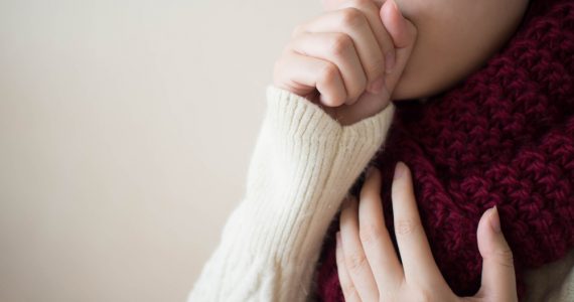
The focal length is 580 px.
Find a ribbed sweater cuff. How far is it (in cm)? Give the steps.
Pixel: (304, 174)
Edge pixels: (266, 253), (330, 118)
Apparent size = sqrt((330 - 266)^2 + (253 - 118)^2) = 149 px
Real size: about 10.0 cm
Distance = focal length * real size / apparent size = 580 * 10.0 / 149 = 38.9 cm
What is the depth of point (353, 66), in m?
0.347
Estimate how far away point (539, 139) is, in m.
0.354
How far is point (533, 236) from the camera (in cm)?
34.0
